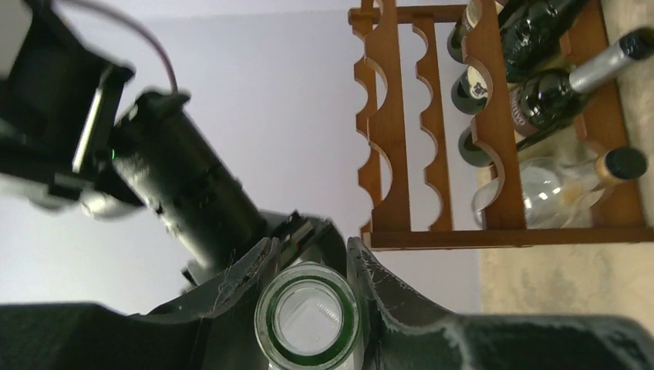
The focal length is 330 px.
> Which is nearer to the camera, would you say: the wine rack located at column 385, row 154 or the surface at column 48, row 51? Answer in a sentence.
The surface at column 48, row 51 is the nearer one.
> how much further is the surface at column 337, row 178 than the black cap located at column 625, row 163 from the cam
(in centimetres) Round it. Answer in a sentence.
The surface at column 337, row 178 sits 45 cm further back.
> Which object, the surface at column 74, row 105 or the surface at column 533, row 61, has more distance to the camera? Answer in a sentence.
I think the surface at column 533, row 61.
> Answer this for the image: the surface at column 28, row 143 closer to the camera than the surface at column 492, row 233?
yes
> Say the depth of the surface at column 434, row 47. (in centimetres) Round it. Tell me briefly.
Roughly 58 cm.
